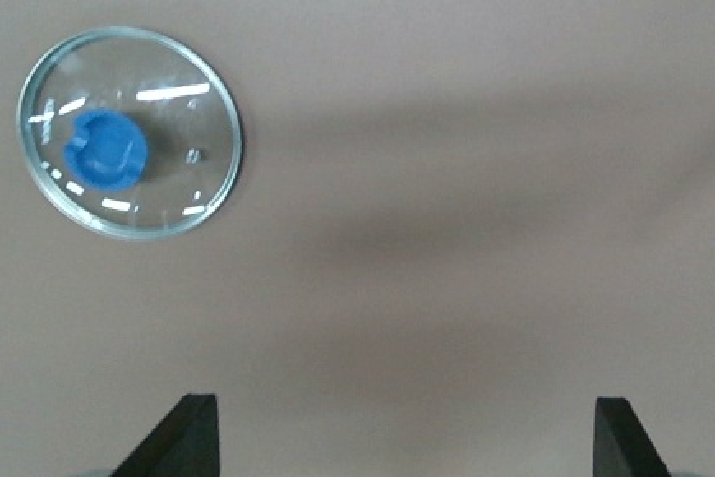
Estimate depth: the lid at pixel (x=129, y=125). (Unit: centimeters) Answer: 46.1 centimeters
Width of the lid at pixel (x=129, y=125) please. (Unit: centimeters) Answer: 17.2 centimeters
